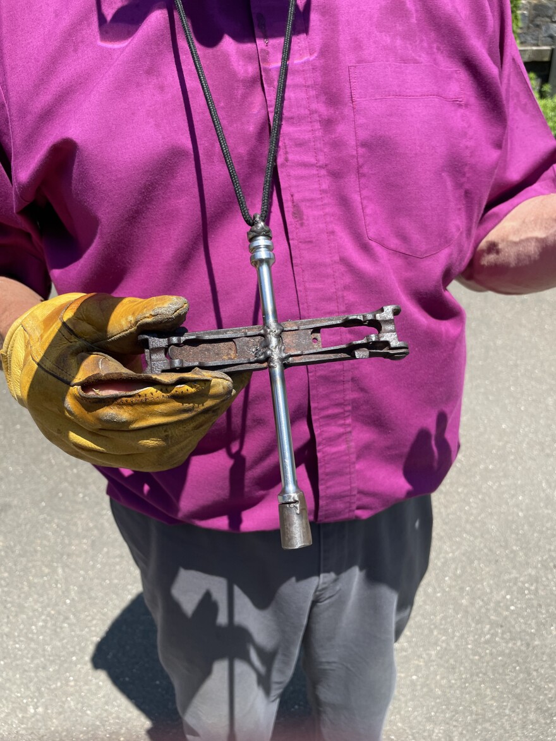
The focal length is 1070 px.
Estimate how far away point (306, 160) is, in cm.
78.6
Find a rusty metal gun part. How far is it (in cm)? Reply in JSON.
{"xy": [260, 350], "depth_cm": 71.8}
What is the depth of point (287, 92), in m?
0.781
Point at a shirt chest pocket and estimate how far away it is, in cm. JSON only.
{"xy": [410, 154], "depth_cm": 80.5}
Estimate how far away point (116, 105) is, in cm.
76.1
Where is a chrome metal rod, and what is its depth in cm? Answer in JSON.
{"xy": [280, 403], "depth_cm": 71.3}
